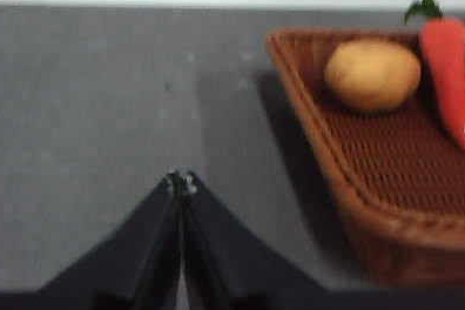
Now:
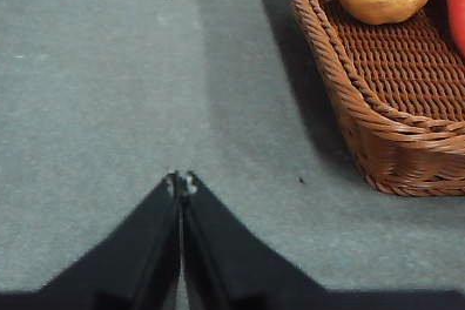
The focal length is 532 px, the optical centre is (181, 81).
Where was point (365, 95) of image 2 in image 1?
[357, 189]
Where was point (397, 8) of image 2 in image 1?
[386, 98]
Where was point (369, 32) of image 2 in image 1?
[361, 121]
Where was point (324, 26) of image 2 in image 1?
[316, 118]
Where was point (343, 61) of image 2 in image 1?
[335, 153]
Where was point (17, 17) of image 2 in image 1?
[22, 115]
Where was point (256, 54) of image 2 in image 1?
[254, 145]
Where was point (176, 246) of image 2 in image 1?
on the gripper
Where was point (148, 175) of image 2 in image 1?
hidden
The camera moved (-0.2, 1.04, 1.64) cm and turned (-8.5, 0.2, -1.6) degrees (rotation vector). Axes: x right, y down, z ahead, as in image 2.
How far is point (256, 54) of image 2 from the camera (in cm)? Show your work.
In image 1: (254, 145)
Lens distortion: small
Without the rotation = (254, 145) rotated by (8.5, -0.2, 1.6) degrees = (251, 68)
Parallax in y = 68 - 54 = 14 px
Pixels from centre = 68 - 81 = -13 px
Depth = (focal length * move down - pixels from centre * move ahead) / parallax = (532 * 1.04 - (-13) * 1.64) / 14 = (553.28 - (-21.32)) / 14 = 574.6 / 14 = 41.0 cm
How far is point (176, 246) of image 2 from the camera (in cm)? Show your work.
In image 1: it moves with the camera, so can't triangulate
Depth ≈ 11.6 cm
